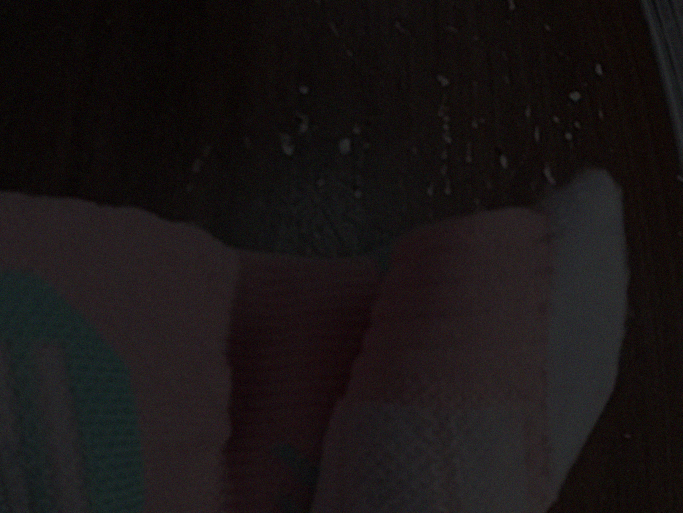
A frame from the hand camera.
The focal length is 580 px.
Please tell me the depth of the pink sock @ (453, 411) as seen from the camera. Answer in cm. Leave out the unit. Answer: 7.6
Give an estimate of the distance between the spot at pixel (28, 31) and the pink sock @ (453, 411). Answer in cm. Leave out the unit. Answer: 10.3
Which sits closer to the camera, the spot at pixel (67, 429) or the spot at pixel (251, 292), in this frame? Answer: spot at pixel (67, 429)
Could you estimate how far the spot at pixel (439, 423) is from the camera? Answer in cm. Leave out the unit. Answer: 7.6
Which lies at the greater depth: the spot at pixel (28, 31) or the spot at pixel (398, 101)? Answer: spot at pixel (398, 101)
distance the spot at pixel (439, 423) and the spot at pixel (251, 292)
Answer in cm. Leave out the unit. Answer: 4.2
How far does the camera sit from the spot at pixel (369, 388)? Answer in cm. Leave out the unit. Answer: 8.1
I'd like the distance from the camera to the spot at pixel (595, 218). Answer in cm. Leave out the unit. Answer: 8.4
